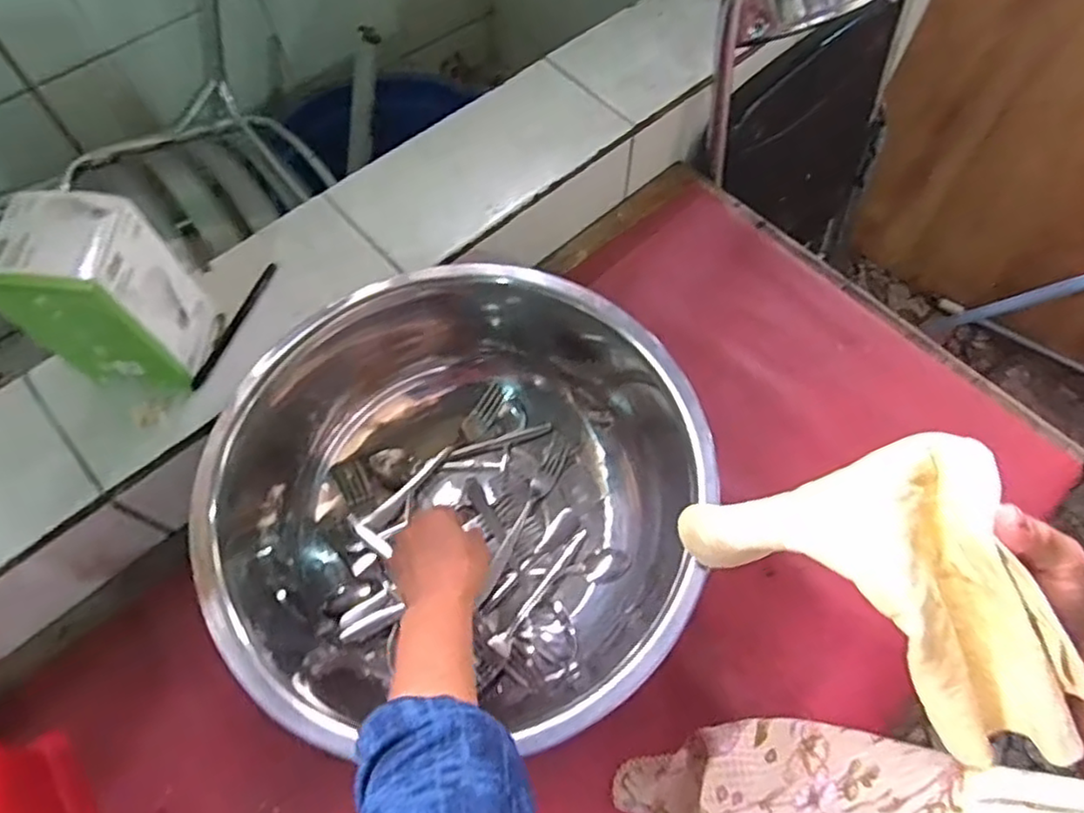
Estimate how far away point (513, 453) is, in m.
0.49
